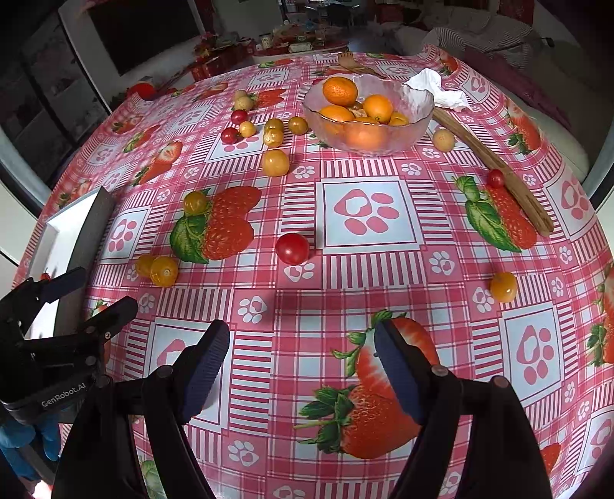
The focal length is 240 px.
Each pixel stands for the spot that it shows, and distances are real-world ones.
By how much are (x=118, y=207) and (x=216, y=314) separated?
233 millimetres

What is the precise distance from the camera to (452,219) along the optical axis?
154mm

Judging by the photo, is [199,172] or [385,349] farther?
[199,172]

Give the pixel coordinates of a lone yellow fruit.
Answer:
[504,287]

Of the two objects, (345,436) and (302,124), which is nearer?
(345,436)

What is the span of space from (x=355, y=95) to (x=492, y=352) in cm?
25.2

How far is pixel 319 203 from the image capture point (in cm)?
17.9

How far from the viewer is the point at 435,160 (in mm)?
186

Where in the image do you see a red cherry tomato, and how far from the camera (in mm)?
[292, 248], 144 mm

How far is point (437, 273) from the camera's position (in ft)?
0.452

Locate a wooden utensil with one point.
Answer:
(511, 179)

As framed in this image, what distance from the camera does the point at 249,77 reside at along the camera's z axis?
0.378 meters

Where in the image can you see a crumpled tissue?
[438,90]

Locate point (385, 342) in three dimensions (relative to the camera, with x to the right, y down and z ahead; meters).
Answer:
(0.039, 0.037, 0.101)

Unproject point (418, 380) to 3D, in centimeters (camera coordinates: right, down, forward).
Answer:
(4.1, 4.1, 6.8)

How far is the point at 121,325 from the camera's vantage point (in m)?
0.123

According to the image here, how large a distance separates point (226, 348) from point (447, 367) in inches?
4.94

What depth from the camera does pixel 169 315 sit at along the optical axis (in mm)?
155

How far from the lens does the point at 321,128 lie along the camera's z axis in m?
0.173

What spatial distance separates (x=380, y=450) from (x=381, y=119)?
27.5 centimetres

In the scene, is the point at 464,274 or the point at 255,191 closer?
the point at 464,274
